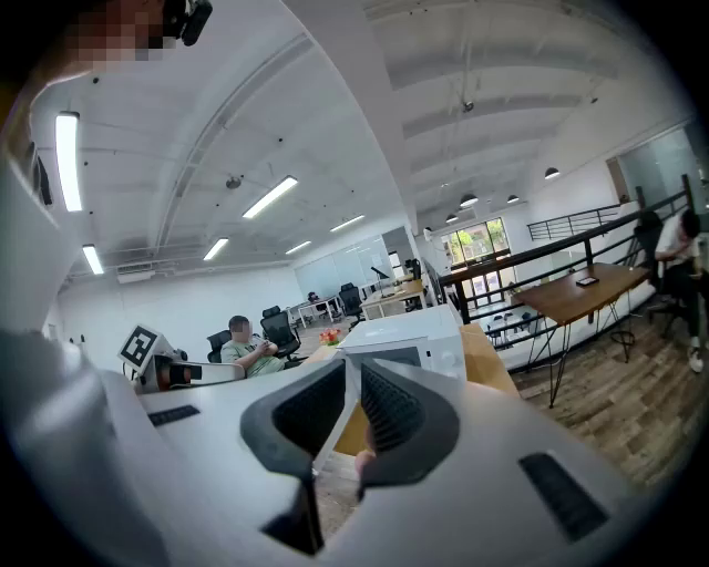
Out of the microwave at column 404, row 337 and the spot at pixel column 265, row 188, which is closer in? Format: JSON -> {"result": "microwave at column 404, row 337"}
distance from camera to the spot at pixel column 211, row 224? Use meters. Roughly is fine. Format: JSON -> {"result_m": 3.21}
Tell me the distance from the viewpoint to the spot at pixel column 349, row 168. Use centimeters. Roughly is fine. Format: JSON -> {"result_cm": 318}
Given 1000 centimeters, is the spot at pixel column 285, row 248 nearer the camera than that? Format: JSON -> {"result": true}
